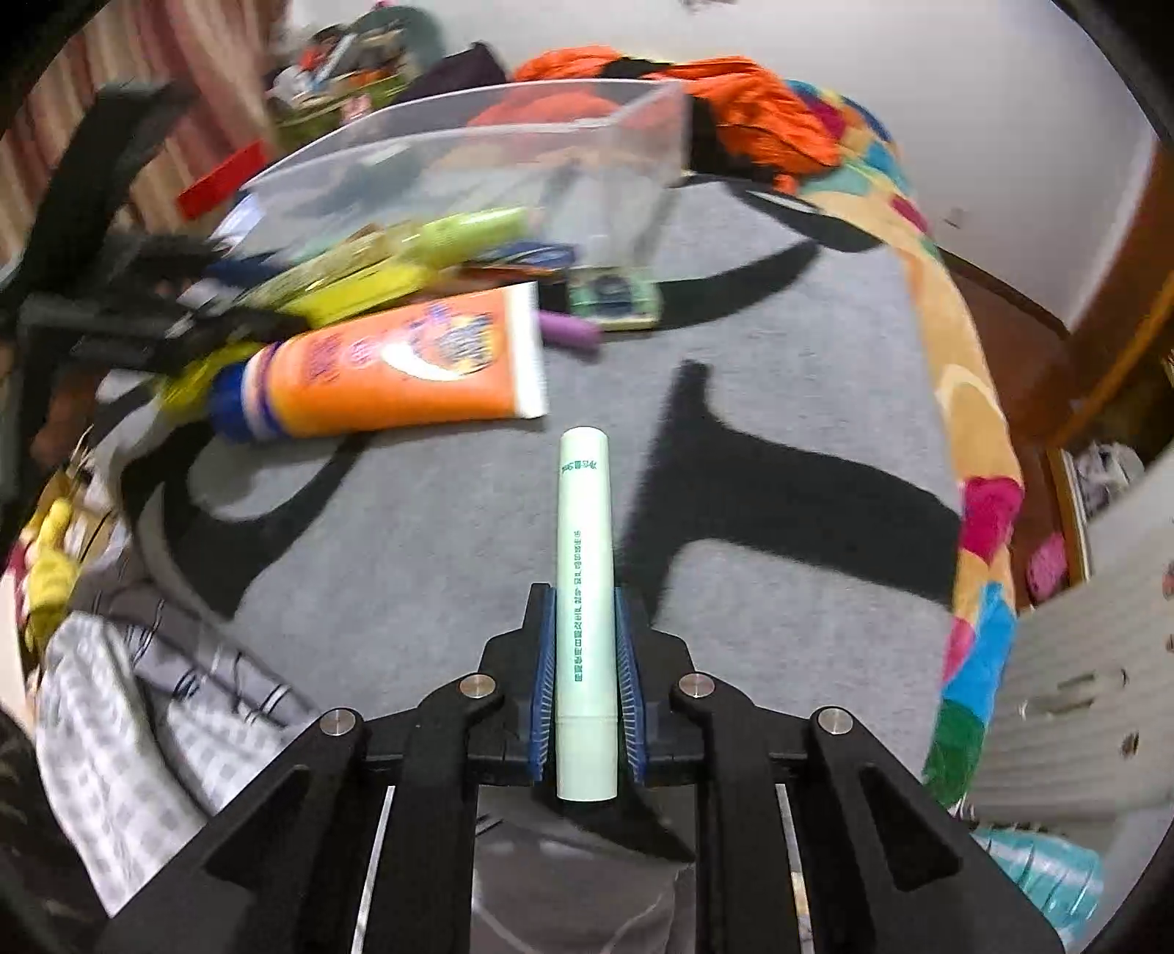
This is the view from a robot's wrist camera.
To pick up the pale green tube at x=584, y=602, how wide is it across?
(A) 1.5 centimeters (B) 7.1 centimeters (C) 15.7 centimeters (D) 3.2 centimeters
A
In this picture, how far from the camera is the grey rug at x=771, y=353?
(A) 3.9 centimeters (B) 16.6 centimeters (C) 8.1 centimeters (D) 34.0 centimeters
B
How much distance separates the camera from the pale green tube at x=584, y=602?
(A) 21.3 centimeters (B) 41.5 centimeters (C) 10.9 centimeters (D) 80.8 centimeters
C
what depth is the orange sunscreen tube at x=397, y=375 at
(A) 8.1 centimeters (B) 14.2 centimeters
B
